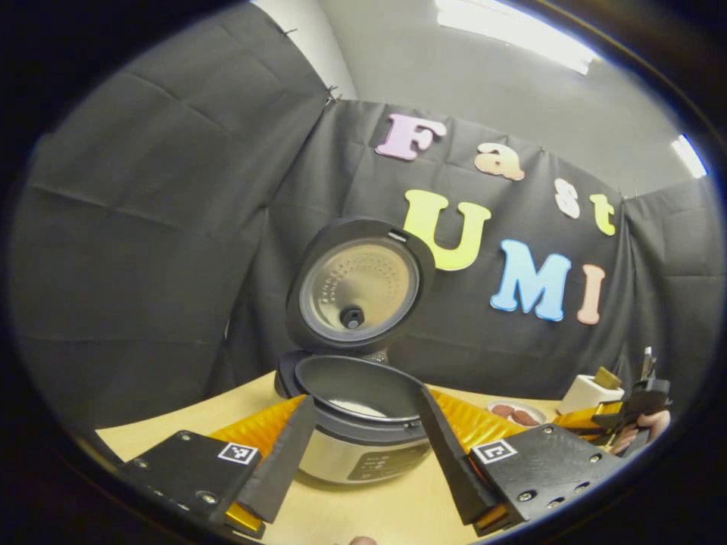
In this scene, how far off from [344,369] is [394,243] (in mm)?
264

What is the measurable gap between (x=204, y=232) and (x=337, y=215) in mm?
515

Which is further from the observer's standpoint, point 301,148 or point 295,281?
point 301,148

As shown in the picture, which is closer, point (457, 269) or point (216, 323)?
point (216, 323)

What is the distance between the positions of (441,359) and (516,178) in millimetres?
1009

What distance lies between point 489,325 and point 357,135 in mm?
1147

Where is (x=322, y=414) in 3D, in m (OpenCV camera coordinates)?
(-0.045, 0.172, 0.214)

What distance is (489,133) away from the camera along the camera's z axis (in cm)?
98.6

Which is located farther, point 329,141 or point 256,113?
point 329,141

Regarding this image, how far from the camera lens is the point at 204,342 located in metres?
0.653

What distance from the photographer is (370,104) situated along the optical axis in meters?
1.072

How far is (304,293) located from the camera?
1.197 ft

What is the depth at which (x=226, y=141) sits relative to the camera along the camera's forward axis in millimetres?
594

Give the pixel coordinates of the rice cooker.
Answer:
[356,443]

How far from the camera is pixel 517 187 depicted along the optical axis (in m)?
0.893

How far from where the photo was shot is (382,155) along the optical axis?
0.991m

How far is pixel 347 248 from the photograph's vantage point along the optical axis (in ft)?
1.183

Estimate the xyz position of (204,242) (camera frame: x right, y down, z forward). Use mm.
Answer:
(-497, -109, 636)
